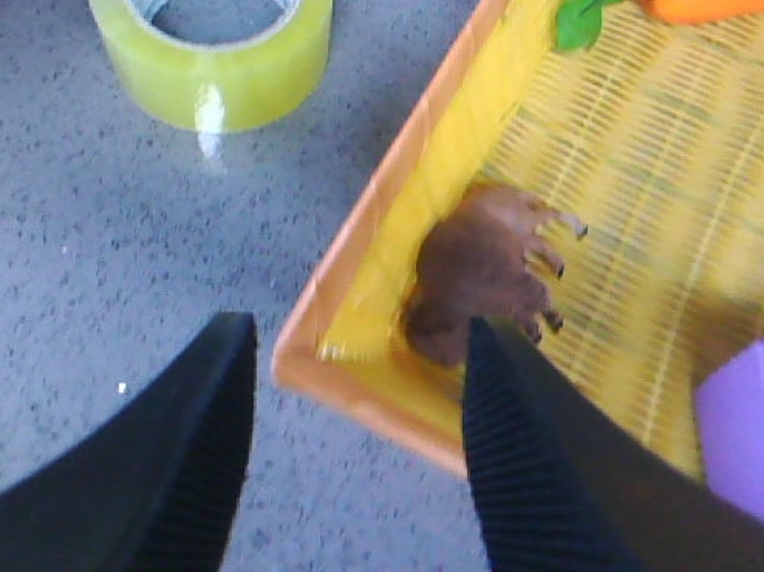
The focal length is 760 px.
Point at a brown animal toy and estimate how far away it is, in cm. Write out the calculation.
Location: (475, 271)
Endpoints: (418, 261), (550, 296)
Size in pixels = √((550 − 418)² + (296 − 261)²) = 137 px
Real size ≈ 5.3 cm
Depth = focal length × real size ÷ size in pixels = 760 × 5.3 ÷ 137 = 29.4 cm
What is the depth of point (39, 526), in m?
0.061
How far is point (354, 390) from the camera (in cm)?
23.6
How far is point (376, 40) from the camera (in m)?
0.394
